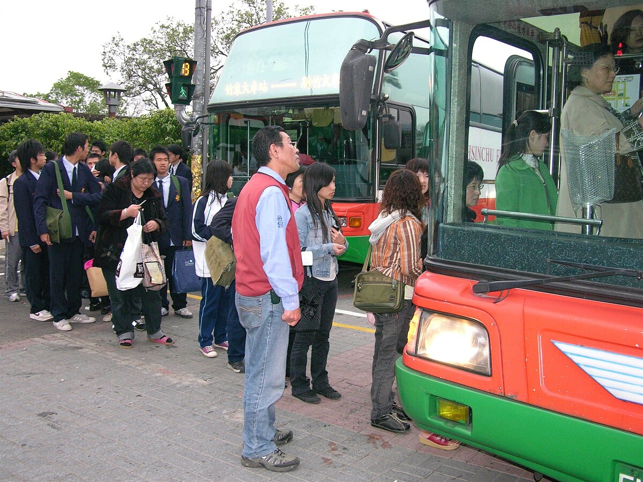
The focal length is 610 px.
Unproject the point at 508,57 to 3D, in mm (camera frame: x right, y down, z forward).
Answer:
(1035, -1020, 3365)

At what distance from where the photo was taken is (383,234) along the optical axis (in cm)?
413

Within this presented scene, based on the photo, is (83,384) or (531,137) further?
(83,384)

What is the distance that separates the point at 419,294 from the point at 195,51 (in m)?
11.2

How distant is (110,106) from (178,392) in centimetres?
2091

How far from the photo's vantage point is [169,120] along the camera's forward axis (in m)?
17.6

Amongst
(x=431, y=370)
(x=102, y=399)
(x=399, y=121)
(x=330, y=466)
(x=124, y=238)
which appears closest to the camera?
(x=431, y=370)

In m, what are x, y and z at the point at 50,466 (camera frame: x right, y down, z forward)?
(-1.63, 1.35, 3.65)

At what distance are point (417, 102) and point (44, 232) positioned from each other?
549 centimetres

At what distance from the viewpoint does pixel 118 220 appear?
5867mm

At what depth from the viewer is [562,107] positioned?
10.1ft

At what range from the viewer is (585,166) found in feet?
9.76

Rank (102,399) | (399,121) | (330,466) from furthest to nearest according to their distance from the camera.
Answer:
(399,121) → (102,399) → (330,466)

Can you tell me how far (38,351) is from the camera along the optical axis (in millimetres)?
5914

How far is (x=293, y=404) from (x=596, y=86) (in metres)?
3.07

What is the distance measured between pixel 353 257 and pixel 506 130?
17.7 ft

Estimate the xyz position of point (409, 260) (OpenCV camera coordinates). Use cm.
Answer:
(58, 13, 401)

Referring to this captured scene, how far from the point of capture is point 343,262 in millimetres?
9977

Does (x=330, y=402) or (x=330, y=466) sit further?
(x=330, y=402)

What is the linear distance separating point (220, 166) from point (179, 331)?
6.94ft

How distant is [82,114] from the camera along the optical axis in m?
24.1

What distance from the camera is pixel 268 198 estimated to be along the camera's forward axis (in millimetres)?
3428

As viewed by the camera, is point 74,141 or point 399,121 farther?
point 399,121
